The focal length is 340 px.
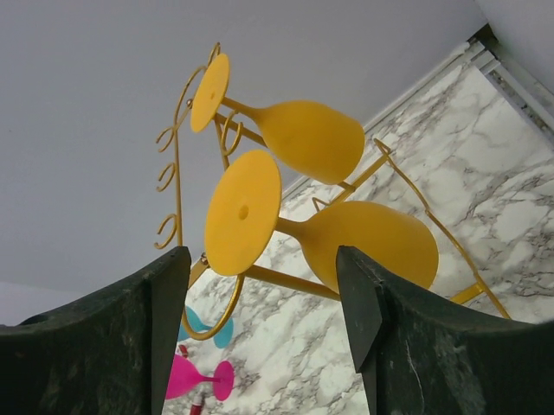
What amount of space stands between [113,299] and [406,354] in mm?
71

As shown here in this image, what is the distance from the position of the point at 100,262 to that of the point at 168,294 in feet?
3.072

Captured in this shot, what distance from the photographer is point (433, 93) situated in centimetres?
55.2

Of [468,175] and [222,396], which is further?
[222,396]

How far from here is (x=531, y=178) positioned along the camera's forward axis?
39.9 cm

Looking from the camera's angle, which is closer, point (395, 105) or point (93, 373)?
point (93, 373)

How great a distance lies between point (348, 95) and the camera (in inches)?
23.72

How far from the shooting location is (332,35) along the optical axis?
0.515 metres

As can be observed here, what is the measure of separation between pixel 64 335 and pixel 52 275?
3.549ft

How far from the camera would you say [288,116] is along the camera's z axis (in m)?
0.337

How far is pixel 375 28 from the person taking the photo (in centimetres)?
51.6

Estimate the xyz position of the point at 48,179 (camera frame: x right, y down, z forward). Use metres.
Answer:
(-0.458, -0.059, 0.670)

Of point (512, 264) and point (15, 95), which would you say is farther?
point (15, 95)

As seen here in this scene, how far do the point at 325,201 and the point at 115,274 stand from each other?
684 mm

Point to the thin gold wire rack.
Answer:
(177, 173)

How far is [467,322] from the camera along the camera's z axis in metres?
0.065

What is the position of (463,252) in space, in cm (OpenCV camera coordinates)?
(23.2, 5.4, 42.5)

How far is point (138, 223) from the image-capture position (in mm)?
815
